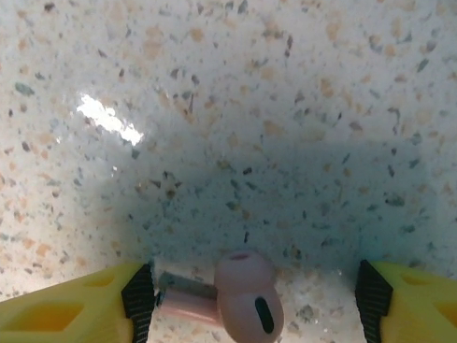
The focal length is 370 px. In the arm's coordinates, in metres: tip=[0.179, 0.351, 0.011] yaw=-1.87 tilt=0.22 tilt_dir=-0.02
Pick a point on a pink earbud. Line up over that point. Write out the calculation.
Pink earbud: at (246, 307)
Spot straight below the gripper: (254, 280)
Offset right in the picture ~ -0.001 m
Offset up in the picture ~ 0.000 m
Picture right, in the arm's axes = (cos(yaw), sin(yaw)) = (cos(-1.87), sin(-1.87)) = (-0.295, -0.956)
Picture up, in the arm's axes = (-sin(yaw), cos(yaw)) = (0.956, -0.295)
Move = offset right * picture right + offset up * picture up = -0.001 * (-0.295, -0.956) + 0.000 * (0.956, -0.295) = (0.000, 0.001) m
New position = tip + move = (0.179, 0.351) + (0.000, 0.001) = (0.179, 0.352) m
Length of the move = sqrt(0.000**2 + 0.001**2) = 0.001 m
Lined up before moving (within 0.02 m)? 0.001 < 0.02, so yes
